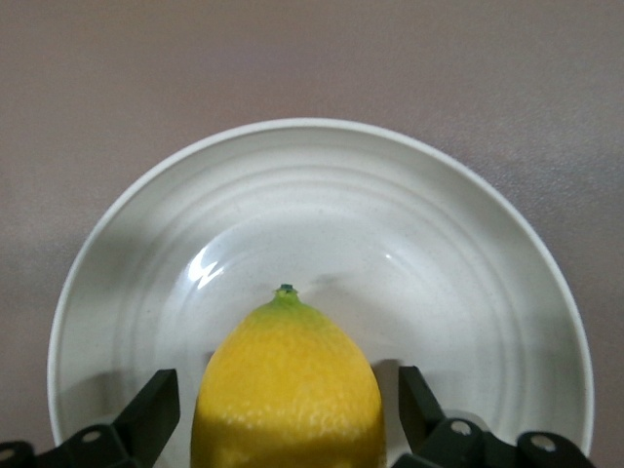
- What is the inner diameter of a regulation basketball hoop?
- A regulation basketball hoop has an inner diameter of about 46 centimetres, or 18 inches.
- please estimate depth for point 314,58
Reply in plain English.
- I'd estimate 15.4 centimetres.
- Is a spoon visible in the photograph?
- No, there is no spoon.
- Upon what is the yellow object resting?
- The yellow object is resting on a round, off-white dish.
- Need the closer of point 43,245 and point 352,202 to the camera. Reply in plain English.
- It looks like point 352,202 is nearer.
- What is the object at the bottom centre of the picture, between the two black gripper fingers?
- The object at the bottom centre is a lemon.
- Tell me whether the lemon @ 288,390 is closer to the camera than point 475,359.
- Yes.
